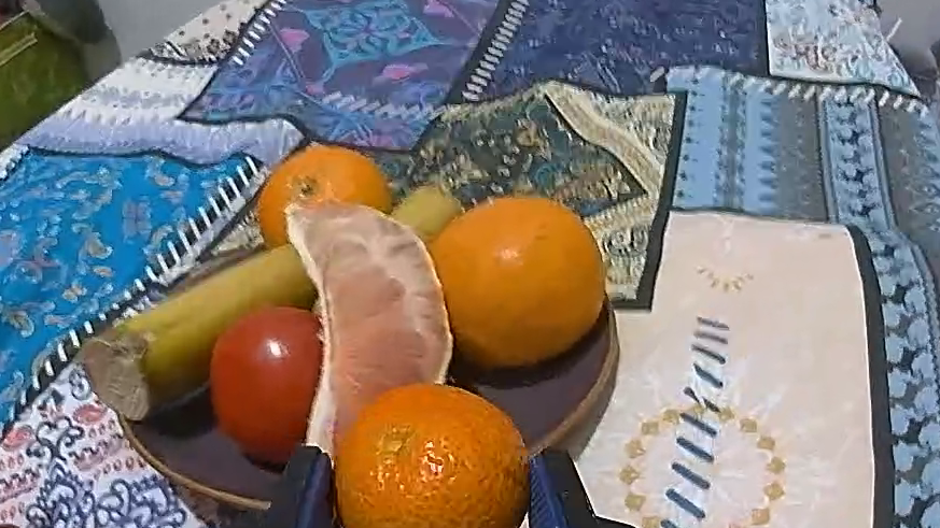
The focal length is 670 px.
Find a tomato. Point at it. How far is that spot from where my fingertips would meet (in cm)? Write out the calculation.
Where the fingertips would meet: at (428, 492), depth ≈ 12.9 cm
Tomato: at (267, 359), depth ≈ 19.4 cm
Ahead = object depth − fingertip depth = 19.4 − 12.9 = 6.5 cm
Right of the fingertips ≈ -4.7 cm
Down from the fingertips ≈ -2.1 cm
Distance = √(ahead² + right² + down²) = √(6.5² + (-4.7)² + (-2.1)²) = 8.3 cm
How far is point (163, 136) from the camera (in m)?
0.444
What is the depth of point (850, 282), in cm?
22.9
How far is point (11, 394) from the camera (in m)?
0.284
